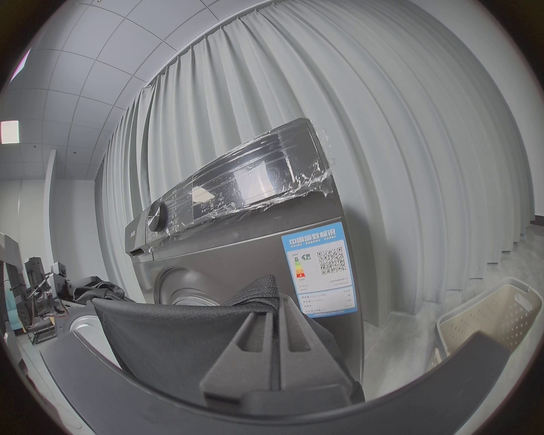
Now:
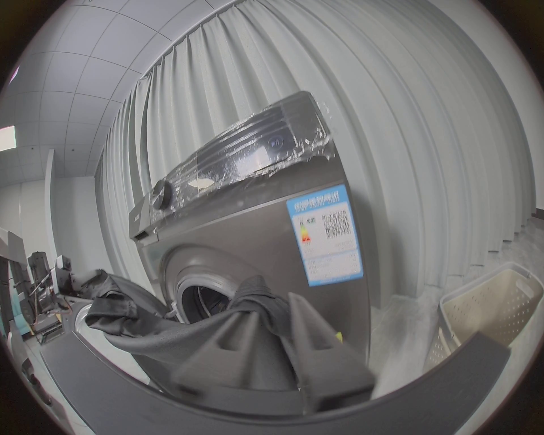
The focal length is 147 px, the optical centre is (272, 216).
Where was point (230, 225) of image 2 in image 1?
[224, 255]
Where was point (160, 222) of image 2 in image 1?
[156, 242]
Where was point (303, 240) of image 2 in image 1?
[298, 275]
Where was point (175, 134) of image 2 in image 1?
[176, 146]
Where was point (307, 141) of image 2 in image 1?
[304, 176]
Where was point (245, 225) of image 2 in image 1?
[239, 256]
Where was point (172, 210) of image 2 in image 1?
[168, 233]
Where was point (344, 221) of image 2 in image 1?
[339, 258]
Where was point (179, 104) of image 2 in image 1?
[181, 115]
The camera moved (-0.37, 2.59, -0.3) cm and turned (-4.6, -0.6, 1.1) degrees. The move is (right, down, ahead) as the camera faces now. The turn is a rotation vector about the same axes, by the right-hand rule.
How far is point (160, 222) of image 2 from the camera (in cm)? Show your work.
Same point in image 1: (156, 242)
Lens distortion: too large to triangulate
Depth by eye ≈ 25.8 cm
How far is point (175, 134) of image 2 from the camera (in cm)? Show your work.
Same point in image 1: (176, 146)
Lens distortion: too large to triangulate
Depth by eye ≈ 90.5 cm
